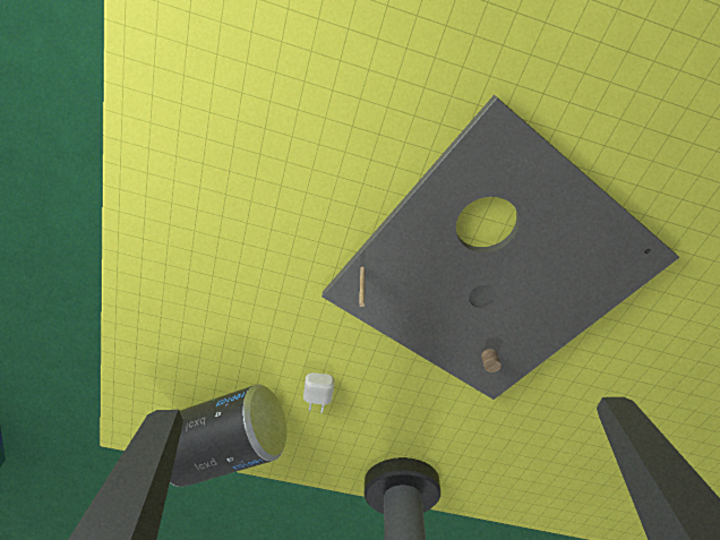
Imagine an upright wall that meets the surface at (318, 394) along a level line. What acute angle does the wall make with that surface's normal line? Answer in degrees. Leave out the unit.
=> 0
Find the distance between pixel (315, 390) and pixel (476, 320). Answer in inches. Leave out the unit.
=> 6.6
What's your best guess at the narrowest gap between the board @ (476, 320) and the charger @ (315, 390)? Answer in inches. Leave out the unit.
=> 3.0
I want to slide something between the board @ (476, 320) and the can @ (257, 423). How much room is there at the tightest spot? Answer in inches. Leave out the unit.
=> 4.8
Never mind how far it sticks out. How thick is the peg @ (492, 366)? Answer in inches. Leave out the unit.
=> 0.6
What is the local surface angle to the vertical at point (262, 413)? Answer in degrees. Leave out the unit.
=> 0
